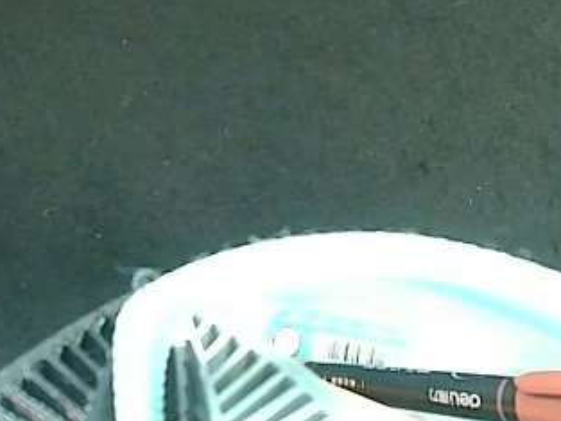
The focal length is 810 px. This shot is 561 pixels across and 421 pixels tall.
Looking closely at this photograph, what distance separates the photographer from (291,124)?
0.798 ft

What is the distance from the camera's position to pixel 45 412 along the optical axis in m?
0.11

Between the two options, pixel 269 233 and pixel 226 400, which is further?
pixel 269 233

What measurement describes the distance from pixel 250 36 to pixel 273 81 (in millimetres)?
15

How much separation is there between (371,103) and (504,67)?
0.04m

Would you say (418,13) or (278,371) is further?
(418,13)

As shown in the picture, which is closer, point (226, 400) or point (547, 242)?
point (226, 400)

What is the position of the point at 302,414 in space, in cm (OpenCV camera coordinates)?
(0.3, 2.6, 10.6)

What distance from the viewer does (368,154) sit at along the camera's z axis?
0.800ft

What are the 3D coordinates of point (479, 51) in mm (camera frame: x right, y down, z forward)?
(59, -48, 246)

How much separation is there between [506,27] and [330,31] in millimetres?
52

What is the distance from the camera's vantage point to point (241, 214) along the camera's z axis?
0.24 m

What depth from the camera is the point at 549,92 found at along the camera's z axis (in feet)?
0.81

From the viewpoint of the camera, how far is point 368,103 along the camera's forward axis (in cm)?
24.4

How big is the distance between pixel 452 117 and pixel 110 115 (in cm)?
10.3

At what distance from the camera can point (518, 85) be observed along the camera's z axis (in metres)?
0.25

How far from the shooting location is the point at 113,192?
0.24 metres

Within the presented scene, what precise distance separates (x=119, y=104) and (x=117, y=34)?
2.1 cm

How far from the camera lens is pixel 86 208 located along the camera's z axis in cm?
24.1

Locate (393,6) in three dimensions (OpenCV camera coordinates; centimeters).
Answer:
(3.4, -6.2, 24.5)

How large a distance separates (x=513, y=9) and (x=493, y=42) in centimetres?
1.1
